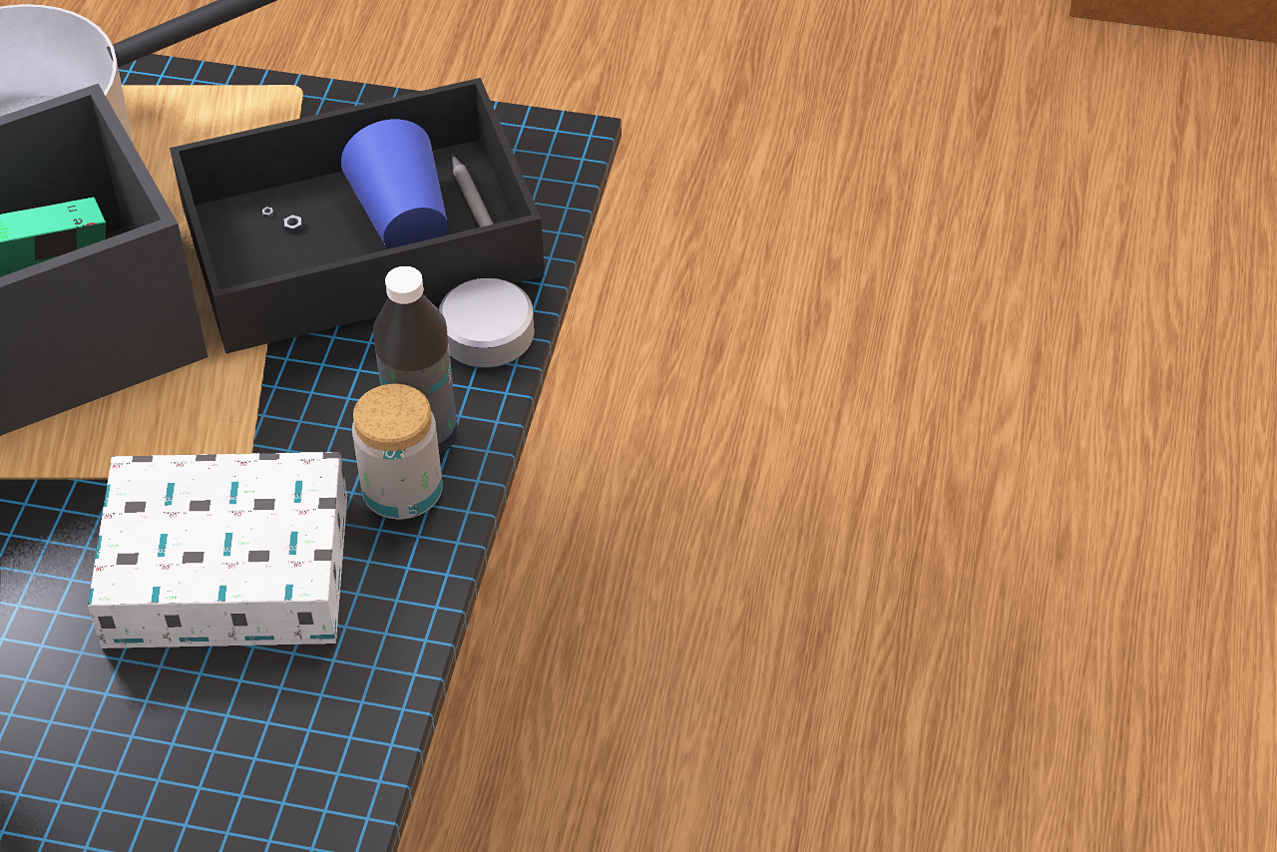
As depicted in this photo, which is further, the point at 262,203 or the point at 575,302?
the point at 575,302

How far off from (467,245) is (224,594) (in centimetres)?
42.0

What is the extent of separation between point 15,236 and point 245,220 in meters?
0.26

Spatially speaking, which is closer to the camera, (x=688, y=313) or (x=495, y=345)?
(x=495, y=345)

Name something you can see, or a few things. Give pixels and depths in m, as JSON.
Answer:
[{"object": "cup", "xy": [396, 182], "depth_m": 2.144}, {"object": "jar", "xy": [397, 451], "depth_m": 1.931}]

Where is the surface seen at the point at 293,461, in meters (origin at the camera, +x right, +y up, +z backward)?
(-0.288, -0.030, -1.963)

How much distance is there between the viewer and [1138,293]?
3.17 m

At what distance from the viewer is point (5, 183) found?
211.4cm

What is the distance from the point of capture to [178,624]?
189.2 cm

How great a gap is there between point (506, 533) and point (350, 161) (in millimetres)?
835

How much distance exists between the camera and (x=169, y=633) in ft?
6.24

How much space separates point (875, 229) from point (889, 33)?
0.41 m

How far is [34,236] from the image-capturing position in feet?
6.68

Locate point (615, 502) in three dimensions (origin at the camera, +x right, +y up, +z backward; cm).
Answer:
(-2.9, -9.6, -295.1)

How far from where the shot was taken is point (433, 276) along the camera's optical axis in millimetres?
2132

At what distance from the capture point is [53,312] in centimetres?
198.9

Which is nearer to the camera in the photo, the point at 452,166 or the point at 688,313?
the point at 452,166

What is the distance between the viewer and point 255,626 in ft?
6.22
